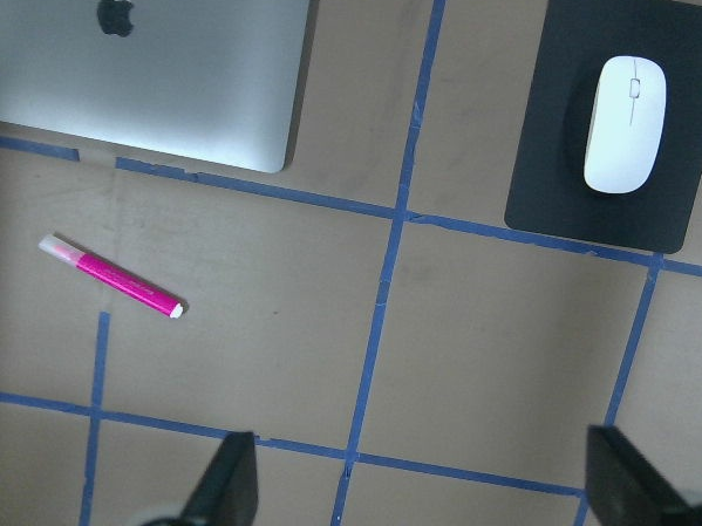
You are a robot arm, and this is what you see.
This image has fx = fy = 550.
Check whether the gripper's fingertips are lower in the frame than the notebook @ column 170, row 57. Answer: yes
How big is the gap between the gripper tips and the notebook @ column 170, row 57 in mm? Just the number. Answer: 401
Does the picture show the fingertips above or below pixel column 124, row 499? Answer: above
